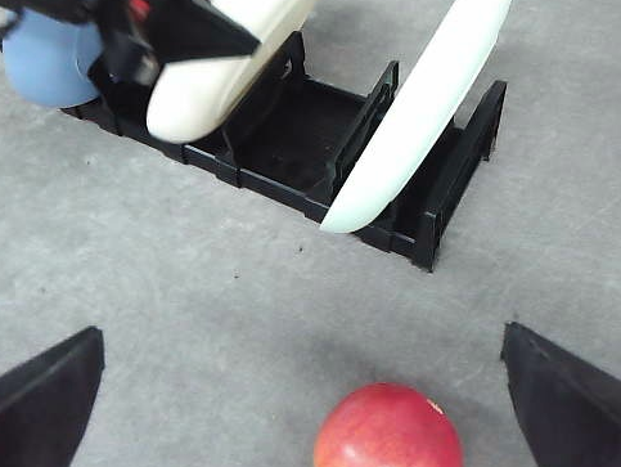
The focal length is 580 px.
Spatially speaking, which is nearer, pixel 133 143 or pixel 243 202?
pixel 243 202

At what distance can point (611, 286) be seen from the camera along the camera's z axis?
396mm

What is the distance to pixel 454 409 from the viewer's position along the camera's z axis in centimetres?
37.5

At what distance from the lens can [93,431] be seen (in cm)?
40.1

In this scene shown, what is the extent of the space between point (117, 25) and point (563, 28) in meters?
0.38

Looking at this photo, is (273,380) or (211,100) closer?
(211,100)

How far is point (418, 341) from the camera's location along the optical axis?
1.306 feet

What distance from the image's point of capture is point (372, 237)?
426mm

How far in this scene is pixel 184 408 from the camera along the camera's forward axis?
1.312 feet

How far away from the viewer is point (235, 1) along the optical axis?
13.34 inches

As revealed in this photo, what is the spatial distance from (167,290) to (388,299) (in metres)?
0.17

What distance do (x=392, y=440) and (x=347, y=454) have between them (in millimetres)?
24

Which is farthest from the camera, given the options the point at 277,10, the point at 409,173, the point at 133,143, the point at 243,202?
the point at 133,143

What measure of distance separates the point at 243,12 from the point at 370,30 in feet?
0.76

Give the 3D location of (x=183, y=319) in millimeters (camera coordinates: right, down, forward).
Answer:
(-93, 63, 429)

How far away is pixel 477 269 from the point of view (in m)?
0.42

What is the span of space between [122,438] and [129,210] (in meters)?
0.18

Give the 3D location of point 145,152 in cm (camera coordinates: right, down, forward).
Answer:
(-14.5, -7.2, 50.9)

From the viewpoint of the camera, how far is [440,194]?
360mm

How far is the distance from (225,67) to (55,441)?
0.29 m

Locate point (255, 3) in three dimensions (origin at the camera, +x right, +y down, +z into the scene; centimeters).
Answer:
(-3.3, -13.7, 34.0)

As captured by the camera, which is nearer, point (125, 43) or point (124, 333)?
point (125, 43)

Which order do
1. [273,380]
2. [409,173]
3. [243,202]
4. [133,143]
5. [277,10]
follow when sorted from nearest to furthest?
[409,173], [277,10], [273,380], [243,202], [133,143]
